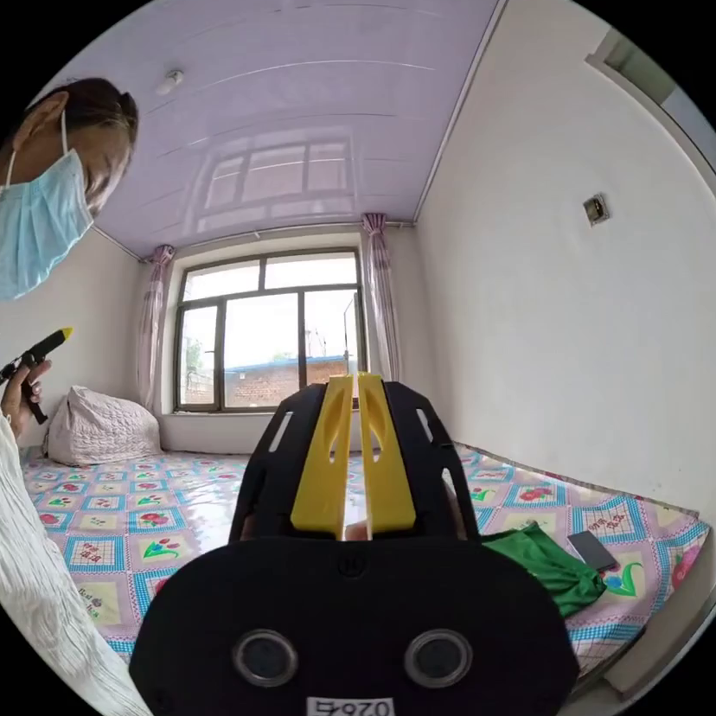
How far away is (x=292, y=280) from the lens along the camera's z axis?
2.813m

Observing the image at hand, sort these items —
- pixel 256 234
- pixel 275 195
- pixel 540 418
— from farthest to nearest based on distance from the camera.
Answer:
pixel 256 234 → pixel 275 195 → pixel 540 418

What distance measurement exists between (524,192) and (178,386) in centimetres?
358.6

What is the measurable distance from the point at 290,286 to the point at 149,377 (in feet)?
6.432

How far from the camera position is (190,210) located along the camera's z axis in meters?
2.058

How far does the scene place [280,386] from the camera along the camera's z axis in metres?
2.582

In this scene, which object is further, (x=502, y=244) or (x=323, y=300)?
(x=323, y=300)

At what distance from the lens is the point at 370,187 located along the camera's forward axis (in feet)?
6.983

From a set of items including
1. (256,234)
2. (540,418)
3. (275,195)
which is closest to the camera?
(540,418)

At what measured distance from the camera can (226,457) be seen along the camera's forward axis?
2026 millimetres

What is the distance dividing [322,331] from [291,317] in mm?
394

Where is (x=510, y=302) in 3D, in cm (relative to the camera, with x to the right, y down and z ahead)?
(86.5, -33.5, 123.6)

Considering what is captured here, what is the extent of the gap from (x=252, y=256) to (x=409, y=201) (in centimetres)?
195.4

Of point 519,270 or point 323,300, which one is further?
point 323,300

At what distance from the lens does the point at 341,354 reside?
2.681 m

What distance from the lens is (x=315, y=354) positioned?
8.754 feet

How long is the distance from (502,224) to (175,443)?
348.4 cm

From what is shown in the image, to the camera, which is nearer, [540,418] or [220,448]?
[540,418]

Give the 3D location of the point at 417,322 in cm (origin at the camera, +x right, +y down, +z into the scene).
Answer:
(60.4, -36.6, 248.0)

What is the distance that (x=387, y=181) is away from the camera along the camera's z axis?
2043mm

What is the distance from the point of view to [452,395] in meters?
2.080

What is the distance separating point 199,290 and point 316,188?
1.927m

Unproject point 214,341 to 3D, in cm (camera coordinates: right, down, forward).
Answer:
(-168.2, -22.9, 262.7)
